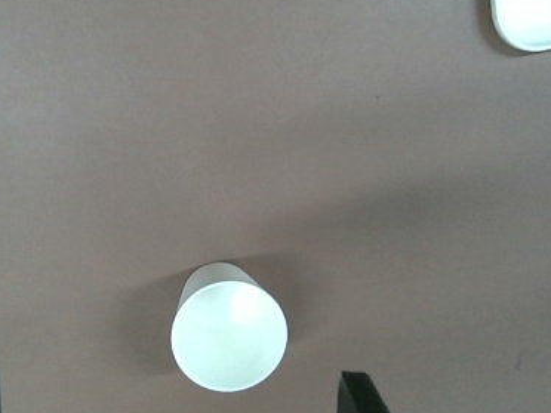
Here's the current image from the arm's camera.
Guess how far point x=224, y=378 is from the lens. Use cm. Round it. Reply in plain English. Looking through the camera, point x=224, y=378 is about 38 centimeters away.
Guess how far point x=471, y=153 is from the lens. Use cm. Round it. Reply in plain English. Looking through the camera, point x=471, y=153 is about 48 centimeters away.
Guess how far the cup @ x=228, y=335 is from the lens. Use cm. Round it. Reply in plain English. Looking through the camera, the cup @ x=228, y=335 is about 38 centimeters away.
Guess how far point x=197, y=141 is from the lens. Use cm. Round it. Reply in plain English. Looking through the camera, point x=197, y=141 is about 43 centimeters away.
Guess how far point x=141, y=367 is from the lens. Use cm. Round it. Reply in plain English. Looking through the camera, point x=141, y=367 is about 46 centimeters away.
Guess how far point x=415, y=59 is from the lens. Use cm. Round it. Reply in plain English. Looking through the camera, point x=415, y=59 is about 45 centimeters away.
